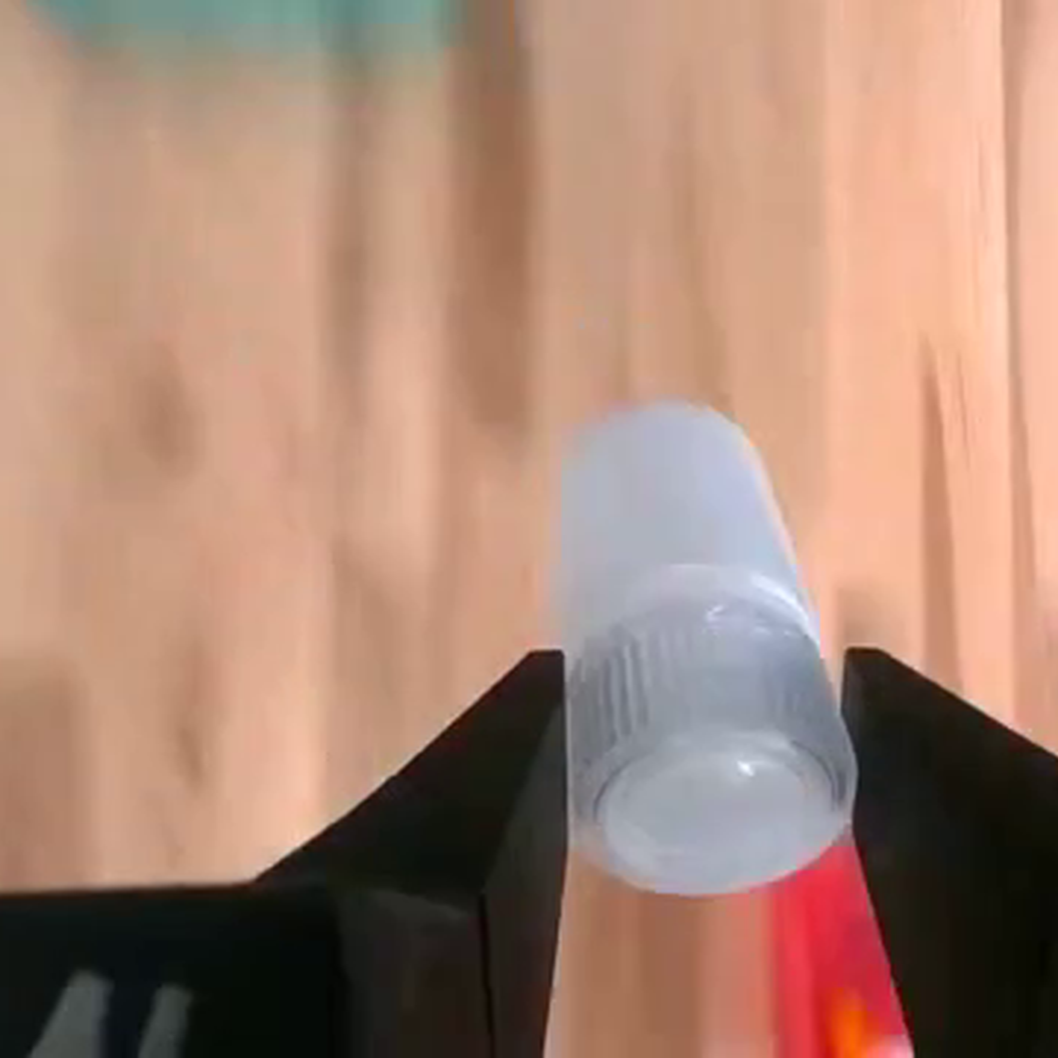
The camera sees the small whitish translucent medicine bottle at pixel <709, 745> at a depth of 9.2 centimeters.
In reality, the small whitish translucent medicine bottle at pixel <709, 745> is 2.8 centimeters wide.
